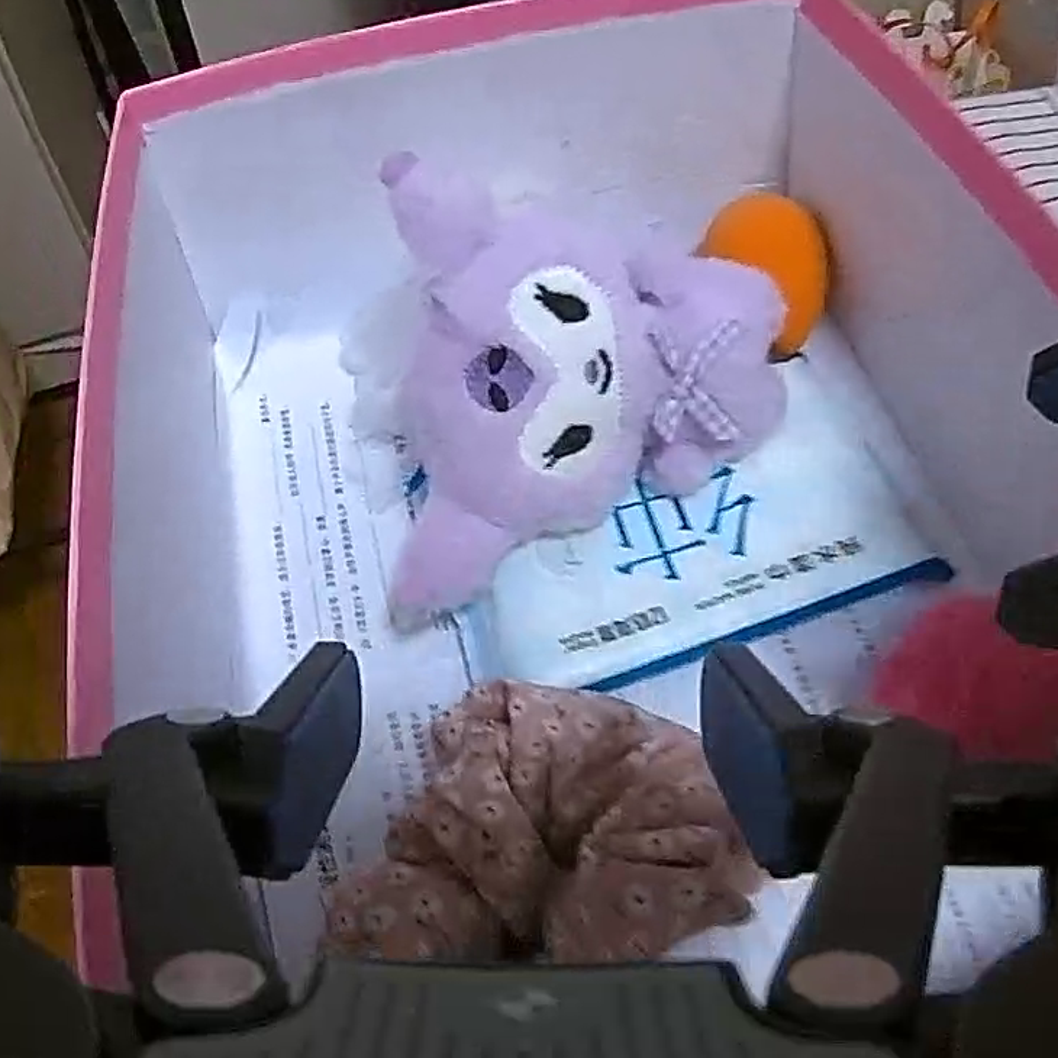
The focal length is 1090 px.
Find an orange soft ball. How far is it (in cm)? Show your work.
Position in the image: (763, 229)
Edges: (734, 201), (818, 317)
Size in the image = √((818 - 734)² + (317 - 201)²) = 143 px
Real size ≈ 4.4 cm
Distance from the camera = focal length · real size / size in the image = 1090 · 4.4 / 143 = 33.5 cm
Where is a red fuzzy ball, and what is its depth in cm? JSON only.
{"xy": [1012, 700], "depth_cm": 21.2}
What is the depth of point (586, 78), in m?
0.30
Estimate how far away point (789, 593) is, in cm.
26.1
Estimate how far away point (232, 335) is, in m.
0.34
